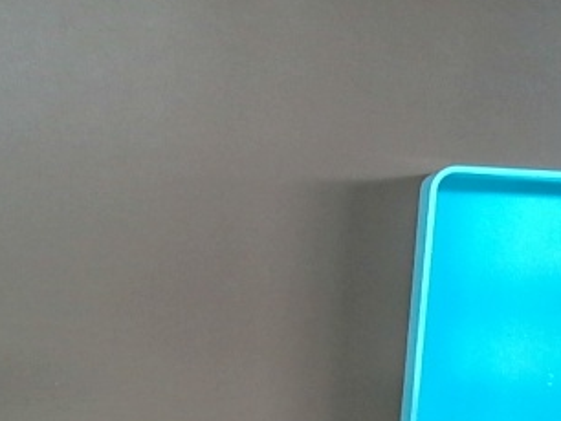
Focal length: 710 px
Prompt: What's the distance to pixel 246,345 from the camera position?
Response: Depth: 50.7 centimeters.

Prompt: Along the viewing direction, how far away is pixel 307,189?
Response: It's roughly 49.5 centimeters from the lens.

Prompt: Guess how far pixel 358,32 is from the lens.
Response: The depth is 48.3 centimeters.

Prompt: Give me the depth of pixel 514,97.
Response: Pixel 514,97 sits about 48.2 centimeters away.

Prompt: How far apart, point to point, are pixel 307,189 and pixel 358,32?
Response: Estimated: 11.0 centimeters.

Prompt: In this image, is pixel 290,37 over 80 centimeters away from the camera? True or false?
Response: false

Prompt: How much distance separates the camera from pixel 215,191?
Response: 49.7 centimeters or so.

